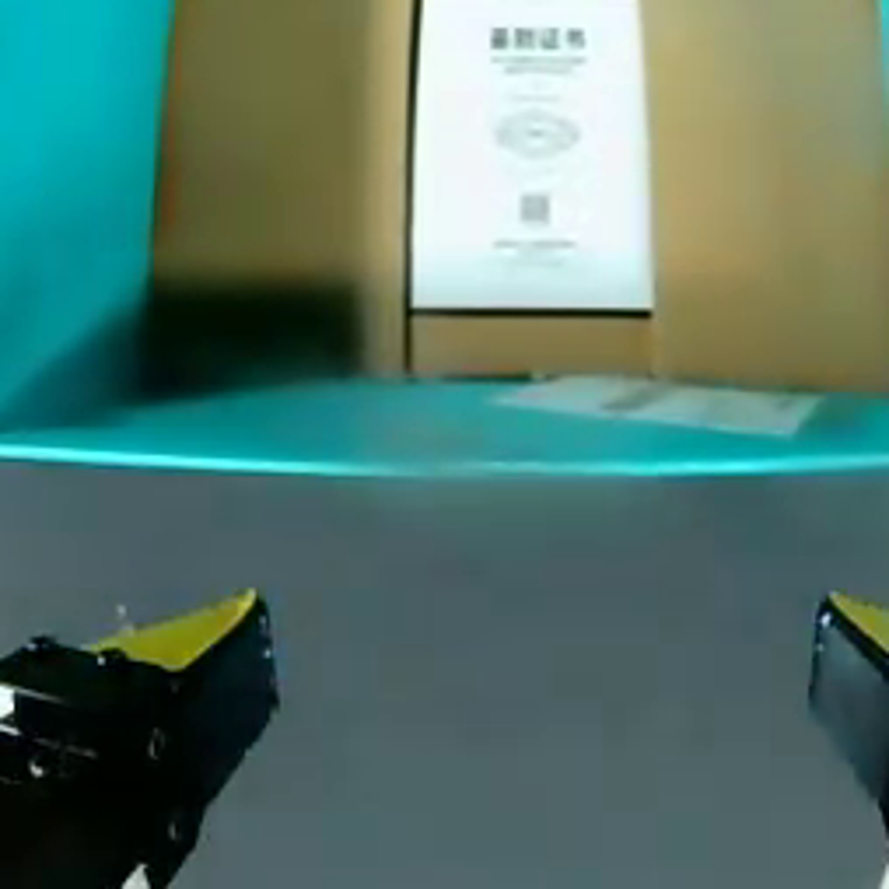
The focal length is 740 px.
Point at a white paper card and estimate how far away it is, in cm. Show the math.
Position in the image: (530, 155)
Edges: (414, 150), (645, 150)
Size in pixels = 645 − 414 = 231 px
Actual size ≈ 11.1 cm
Depth = focal length × actual size / size in pixels = 740 × 11.1 / 231 = 35.6 cm
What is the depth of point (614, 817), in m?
0.353
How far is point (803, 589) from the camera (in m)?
0.353
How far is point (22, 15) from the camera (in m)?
0.211
